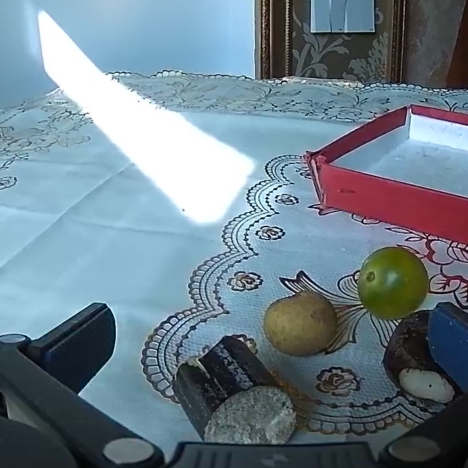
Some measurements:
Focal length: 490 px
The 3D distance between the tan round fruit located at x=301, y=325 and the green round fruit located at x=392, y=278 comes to 5 cm.
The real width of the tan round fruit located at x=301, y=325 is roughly 3 cm.
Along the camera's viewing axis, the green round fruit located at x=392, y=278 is 21 cm out.
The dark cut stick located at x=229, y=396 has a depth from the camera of 14 cm.
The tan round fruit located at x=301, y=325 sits 19 cm from the camera.
